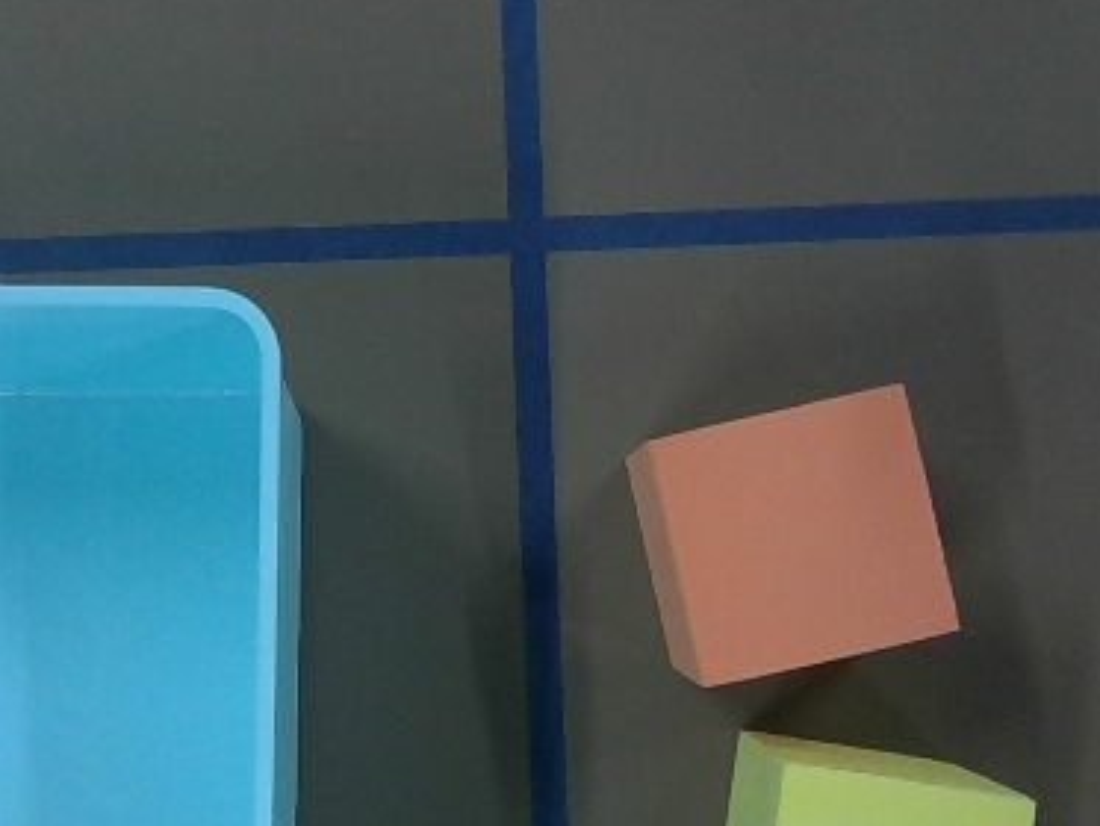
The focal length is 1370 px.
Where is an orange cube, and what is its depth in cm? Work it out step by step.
Pixel: (791, 529)
Edges: (764, 417), (819, 661)
Apparent span = √((819 − 764)² + (661 − 417)²) = 250 px
Physical span ≈ 6.0 cm
Distance = focal length × physical span / apparent span = 1370 × 6.0 / 250 = 32.9 cm
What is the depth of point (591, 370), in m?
0.387
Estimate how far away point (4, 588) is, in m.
0.387
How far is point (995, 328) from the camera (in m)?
0.385
